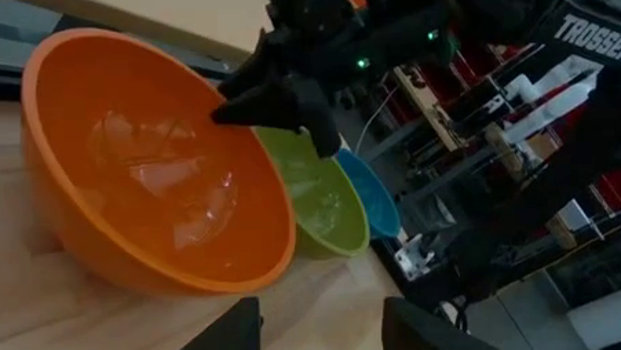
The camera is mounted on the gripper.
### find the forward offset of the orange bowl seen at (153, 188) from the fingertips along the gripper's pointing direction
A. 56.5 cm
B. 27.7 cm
B. 27.7 cm

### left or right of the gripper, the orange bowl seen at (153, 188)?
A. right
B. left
B. left

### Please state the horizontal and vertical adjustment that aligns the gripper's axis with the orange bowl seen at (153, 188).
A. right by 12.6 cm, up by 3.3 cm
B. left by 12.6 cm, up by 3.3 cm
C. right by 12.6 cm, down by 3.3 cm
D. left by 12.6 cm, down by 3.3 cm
D. left by 12.6 cm, down by 3.3 cm

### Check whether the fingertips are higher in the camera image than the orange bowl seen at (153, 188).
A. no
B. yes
A. no

